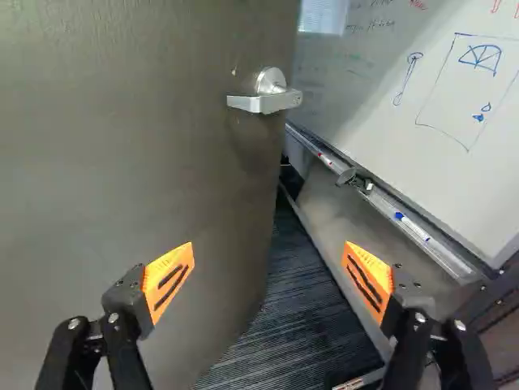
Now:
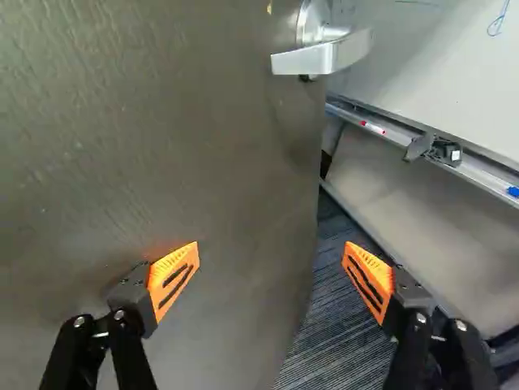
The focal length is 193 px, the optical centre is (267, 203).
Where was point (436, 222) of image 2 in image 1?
[365, 243]
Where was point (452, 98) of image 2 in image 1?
[372, 145]
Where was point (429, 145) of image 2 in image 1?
[352, 175]
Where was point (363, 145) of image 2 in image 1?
[325, 175]
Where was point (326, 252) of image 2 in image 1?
[280, 260]
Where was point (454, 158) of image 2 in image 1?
[368, 188]
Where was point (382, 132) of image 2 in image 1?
[329, 163]
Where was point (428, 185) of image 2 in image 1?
[362, 212]
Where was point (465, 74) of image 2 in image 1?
[379, 129]
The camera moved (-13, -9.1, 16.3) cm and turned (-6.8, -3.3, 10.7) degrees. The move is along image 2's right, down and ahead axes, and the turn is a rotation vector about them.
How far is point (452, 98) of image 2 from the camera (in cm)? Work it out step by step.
Match in image 1: (372, 145)
Lens distortion: too large to triangulate
Depth by eye ≈ 53.4 cm
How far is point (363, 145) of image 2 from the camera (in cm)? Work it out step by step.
Match in image 1: (325, 175)
Lens distortion: small
Without the rotation = (325, 175) rotated by (6.8, 3.3, -10.7) degrees = (330, 138)
Shift in x = 330 − 363 = -33 px
Pixels from centre = 330 − 267 = 63 px
Depth = (focal length × move right − pixels from centre × move ahead) / shift = (193 × (-13) − 63 × 16.3) / (-33) = (-2509 − 1026.9) / (-33) = -3535.9 / (-33) = 107.1 cm
